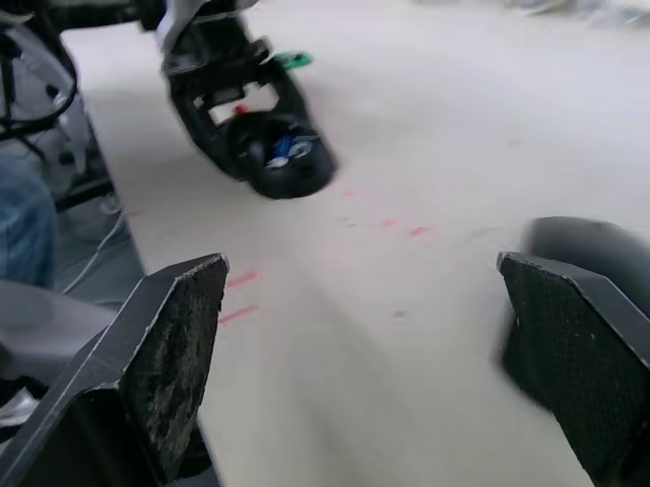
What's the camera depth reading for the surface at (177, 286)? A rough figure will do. ~72 millimetres
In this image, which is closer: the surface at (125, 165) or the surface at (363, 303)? the surface at (363, 303)
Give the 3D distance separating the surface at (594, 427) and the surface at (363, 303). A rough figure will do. ~117 millimetres
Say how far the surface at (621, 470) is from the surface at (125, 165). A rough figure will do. ~316 millimetres
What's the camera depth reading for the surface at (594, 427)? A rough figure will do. ~68 millimetres
